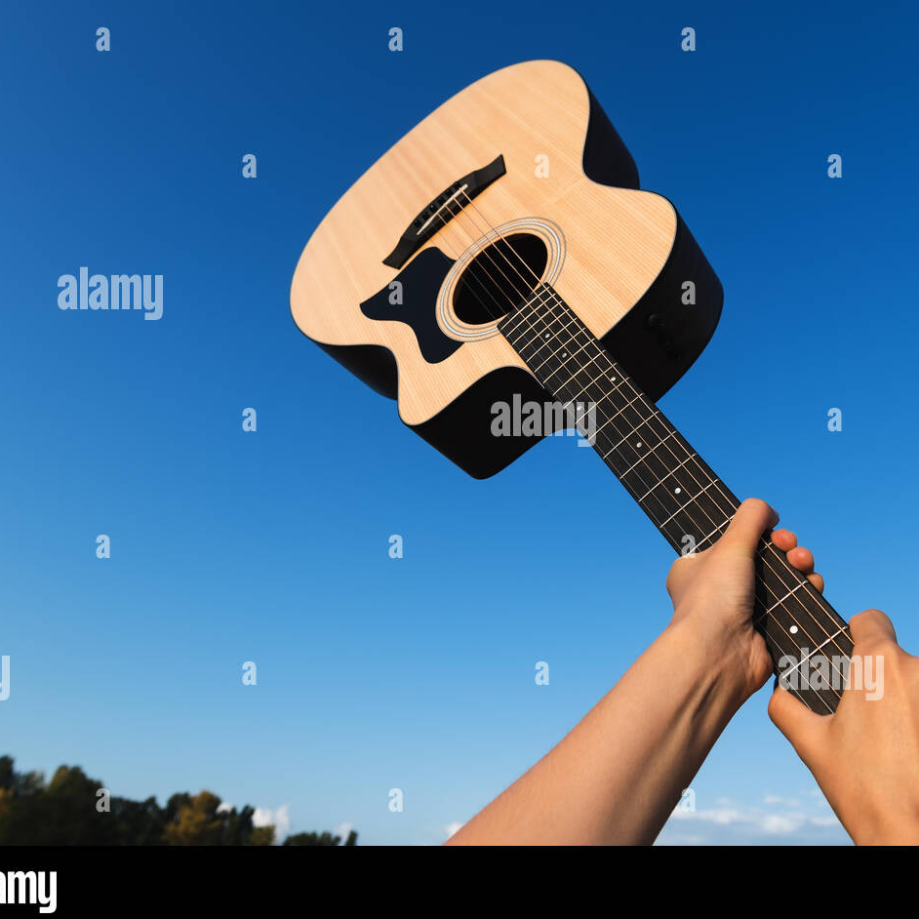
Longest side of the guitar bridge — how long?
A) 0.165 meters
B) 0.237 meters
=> A
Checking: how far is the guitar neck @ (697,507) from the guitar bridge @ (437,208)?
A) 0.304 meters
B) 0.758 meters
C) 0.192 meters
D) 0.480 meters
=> D
